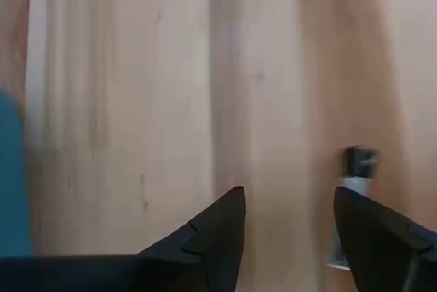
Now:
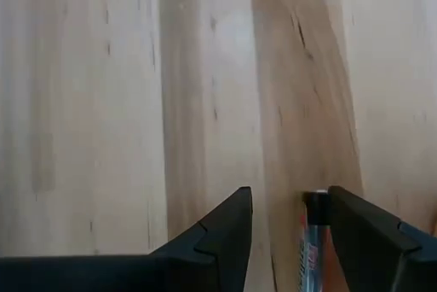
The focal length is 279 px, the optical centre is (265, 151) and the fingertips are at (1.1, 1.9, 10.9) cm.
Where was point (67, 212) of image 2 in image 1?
[120, 167]
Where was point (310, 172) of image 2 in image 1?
[353, 131]
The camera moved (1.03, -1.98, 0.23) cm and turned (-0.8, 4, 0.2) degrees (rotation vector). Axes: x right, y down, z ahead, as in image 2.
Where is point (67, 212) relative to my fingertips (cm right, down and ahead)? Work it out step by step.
Same point in image 1: (120, 167)
Lens distortion: small
With the camera's turn undone = (120, 167) rotated by (0.8, -4, -0.2) degrees = (94, 164)
Parallax in y = 164 − 212 = -48 px
Pixels from centre = 164 − 151 = 13 px
Depth = (focal length × move down − pixels from centre × move ahead) ÷ parallax = (279 × (-1.98) − 13 × 0.23) ÷ (-48) = (-552.42 − 2.99) ÷ (-48) = -555.41 ÷ (-48) = 11.6 cm
Right of the camera ≈ -8.4 cm
Down from the camera ≈ 2.6 cm
From the fingertips = (right, down, depth) − fingertips = (-8.4, 2.6, 11.6) − (1.1, 1.9, 10.9) = (-9.5, 0.7, 0.7) cm
Would the fingertips close on that exact spot? no
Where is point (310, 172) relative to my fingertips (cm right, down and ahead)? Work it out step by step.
Same point in image 1: (353, 131)
Lens distortion: small
With the camera's turn undone = (353, 131) rotated by (0.8, -4, -0.2) degrees = (332, 127)
Parallax in y = 127 − 172 = -45 px
Pixels from centre = 127 − 151 = -24 px
Depth = (focal length × move down − pixels from centre × move ahead) ÷ parallax = (279 × (-1.98) − (-24) × 0.23) ÷ (-45) = (-552.42 − (-5.52)) ÷ (-45) = -546.9 ÷ (-45) = 12.2 cm
Right of the camera = (x − centre x) × depth ÷ focal length = (310 − 265) × 12.2 ÷ 279 = 2.0 cm
Down from the camera = (y − centre y) × depth ÷ focal length = (172 − 151) × 12.2 ÷ 279 = 0.9 cm
From the fingertips = (right, down, depth) − fingertips = (2.0, 0.9, 12.2) − (1.1, 1.9, 10.9) = (0.9, -1.0, 1.3) cm
Would the fingertips close on that exact spot? maybe
